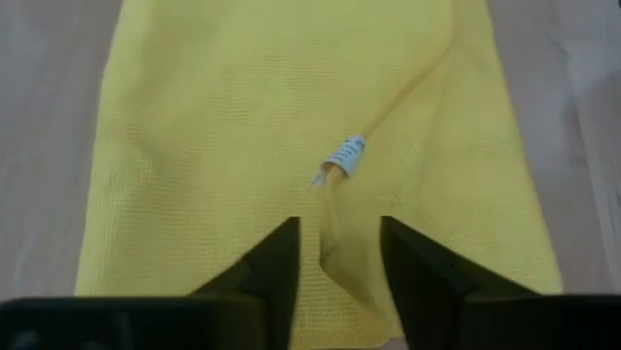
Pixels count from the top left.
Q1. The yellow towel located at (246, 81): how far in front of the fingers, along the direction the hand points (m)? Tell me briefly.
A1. 0.065 m along the approach axis.

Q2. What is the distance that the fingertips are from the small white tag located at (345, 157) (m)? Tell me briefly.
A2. Roughly 0.044 m.

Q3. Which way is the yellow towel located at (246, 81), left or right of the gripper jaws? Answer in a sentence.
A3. It's left for the yellow towel located at (246, 81).

